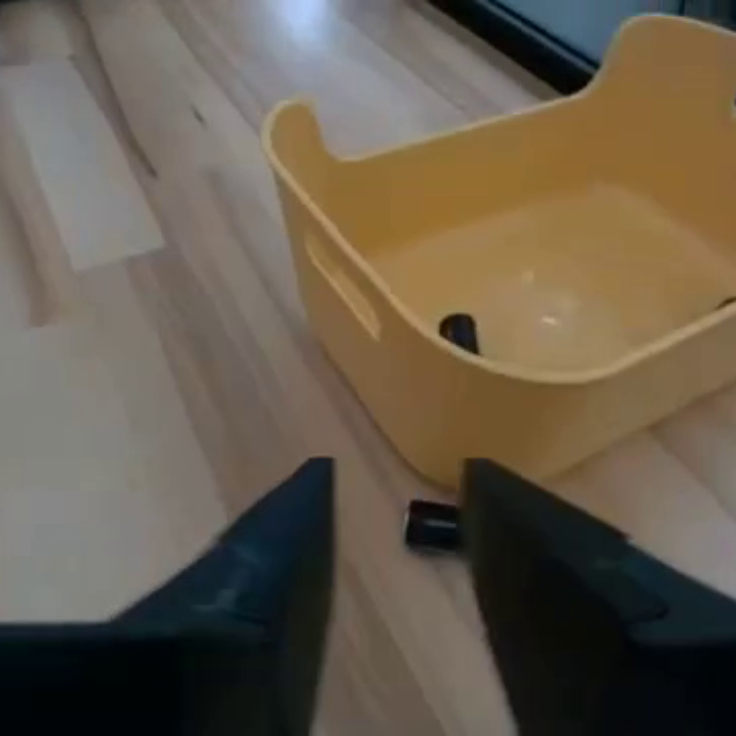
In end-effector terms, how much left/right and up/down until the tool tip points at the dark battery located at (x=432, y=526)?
Needs 20 mm to the right and 56 mm down to point at the dark battery located at (x=432, y=526).

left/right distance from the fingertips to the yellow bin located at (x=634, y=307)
113 mm to the right, more or less.

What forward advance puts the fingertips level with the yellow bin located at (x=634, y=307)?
Still 166 mm.

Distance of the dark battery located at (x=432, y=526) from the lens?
The camera is 198 mm from the dark battery located at (x=432, y=526).

